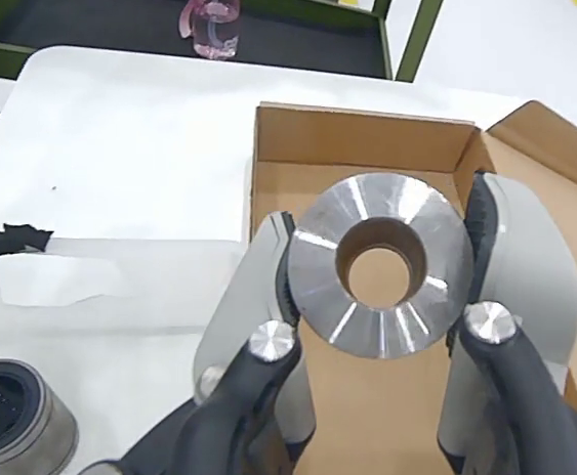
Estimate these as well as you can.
Query: Checking: how far is point (x=202, y=314) from my camera right now? I need it in cm. Tell me briefly.
Result: About 37.5 cm from the camera.
Query: Looking at this photo, is point (x=406, y=372) farther from the camera than point (x=206, y=261)?
Result: yes
Query: How much extra depth does point (x=289, y=141) have over point (x=68, y=319)? I need it in cm. Tell me briefly.
Result: About 10.4 cm.
Query: whether point (x=293, y=115) is farther from the viewer than point (x=409, y=7)
Result: no
